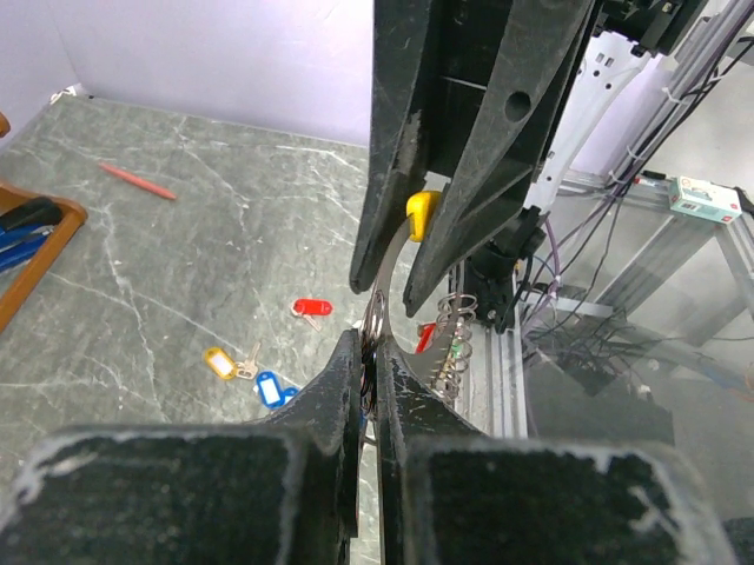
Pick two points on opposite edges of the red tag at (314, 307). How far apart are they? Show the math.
Actual size ≈ 4.9 cm
Edges: (293, 307), (331, 307)
Size in pixels = 331 − 293 = 38 px
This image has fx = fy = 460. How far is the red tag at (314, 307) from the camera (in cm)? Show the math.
Depth = focal length × actual size / size in pixels = 460 × 4.9 / 38 = 59.3 cm
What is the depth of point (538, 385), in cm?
59.1
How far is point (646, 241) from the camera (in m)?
0.807
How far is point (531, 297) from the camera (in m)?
0.684
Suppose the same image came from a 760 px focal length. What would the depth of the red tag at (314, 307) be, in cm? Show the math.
Depth = focal length × actual size / size in pixels = 760 × 4.9 / 38 = 98.0 cm
